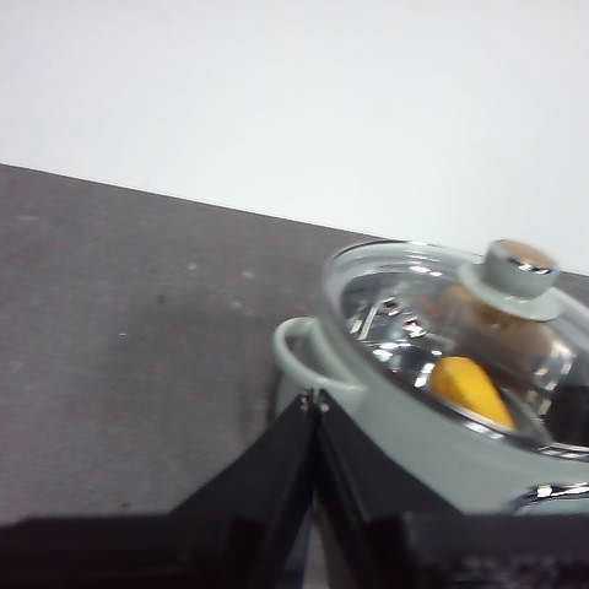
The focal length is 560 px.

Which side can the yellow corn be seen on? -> right
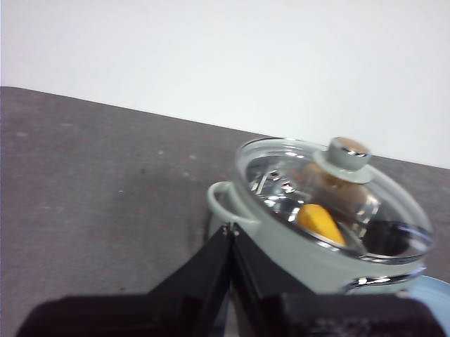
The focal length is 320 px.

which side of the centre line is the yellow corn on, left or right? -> right
